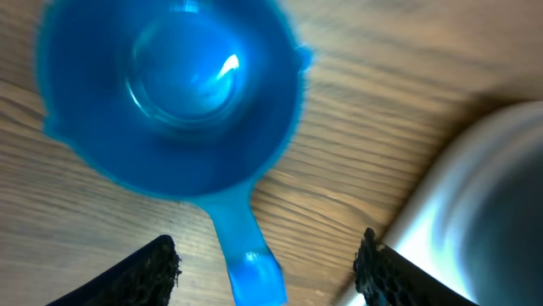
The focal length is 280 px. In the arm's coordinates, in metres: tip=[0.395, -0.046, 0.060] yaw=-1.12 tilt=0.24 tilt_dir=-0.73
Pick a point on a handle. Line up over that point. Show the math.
Handle: at (257, 283)
Where the gripper would land: (256, 210)
Error right in the picture: about 0.000 m
Error up in the picture: about -0.040 m
Picture right, in the arm's axes = (cos(yaw), sin(yaw)) = (cos(-1.12), sin(-1.12)) = (0.436, -0.900)
Picture up, in the arm's axes = (-sin(yaw), cos(yaw)) = (0.900, 0.436)
Move = error right * picture right + error up * picture up = 0.000 * (0.436, -0.900) + (-0.040) * (0.900, 0.436) = (-0.036, -0.017) m
Target = tip + move = (0.395, -0.046) + (-0.036, -0.017) = (0.359, -0.063) m
Distance to move = sqrt((-0.036)^2 + (-0.017)^2) = 0.040 m
Lined up already (within 0.02 m)? 0.040 >= 0.02, so no
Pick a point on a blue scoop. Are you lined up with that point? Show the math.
Blue scoop: at (170, 76)
Where the gripper would land: (256, 210)
Error right in the picture: about -0.035 m
Error up in the picture: about 0.052 m
Picture right, in the arm's axes = (cos(yaw), sin(yaw)) = (cos(-1.12), sin(-1.12)) = (0.436, -0.900)
Picture up, in the arm's axes = (-sin(yaw), cos(yaw)) = (0.900, 0.436)
Move = error right * picture right + error up * picture up = -0.035 * (0.436, -0.900) + 0.052 * (0.900, 0.436) = (0.032, 0.054) m
Target = tip + move = (0.395, -0.046) + (0.032, 0.054) = (0.427, 0.008) m
Distance to move = sqrt(0.032^2 + 0.054^2) = 0.063 m
Lined up (within 0.02 m)? 0.063 >= 0.02, so no
